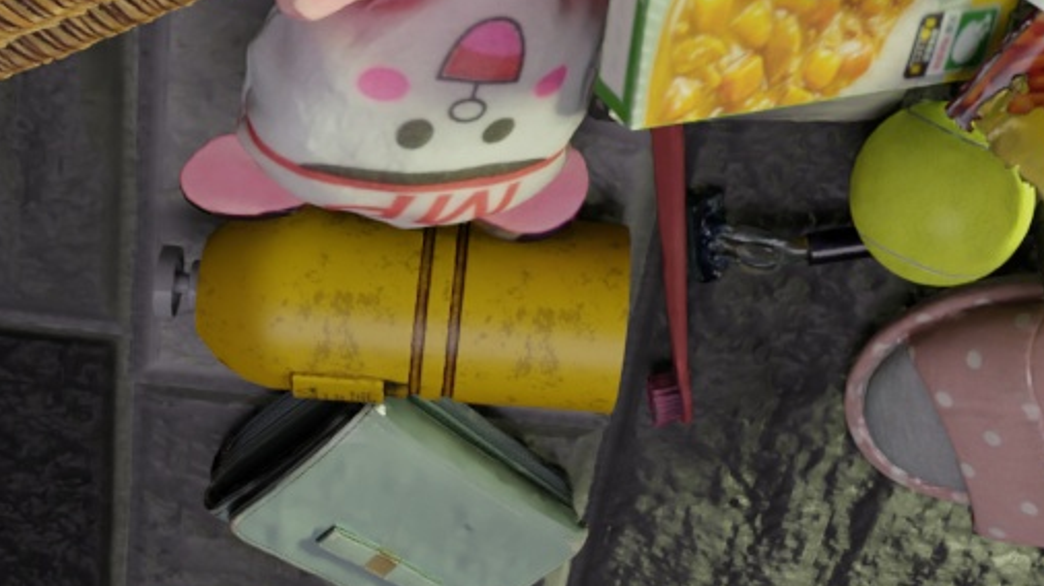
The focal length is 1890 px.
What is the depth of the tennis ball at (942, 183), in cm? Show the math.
Edges: (865, 139), (1003, 265)
Real size parallel to the image plane ≈ 6.6 cm
Size in the image = √((1003 - 865)² + (265 - 139)²) = 187 px
Depth = focal length × real size / size in the image = 1890 × 6.6 / 187 = 66.7 cm
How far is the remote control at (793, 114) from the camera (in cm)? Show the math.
Edges: (591, 106), (899, 106)
Real size parallel to the image plane ≈ 10.2 cm
Size in the image = 899 - 591 = 308 px
Depth = focal length × real size / size in the image = 1890 × 10.2 / 308 = 62.6 cm
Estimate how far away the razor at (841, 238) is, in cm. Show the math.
Edges: (688, 236), (1020, 244)
Real size parallel to the image plane ≈ 12.4 cm
Size in the image = √((1020 - 688)² + (244 - 236)²) = 332 px
Depth = focal length × real size / size in the image = 1890 × 12.4 / 332 = 70.6 cm
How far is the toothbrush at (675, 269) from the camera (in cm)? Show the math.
Edges: (663, 127), (669, 424)
Real size parallel to the image plane ≈ 11.1 cm
Size in the image = √((669 - 663)² + (424 - 127)²) = 297 px
Depth = focal length × real size / size in the image = 1890 × 11.1 / 297 = 70.6 cm
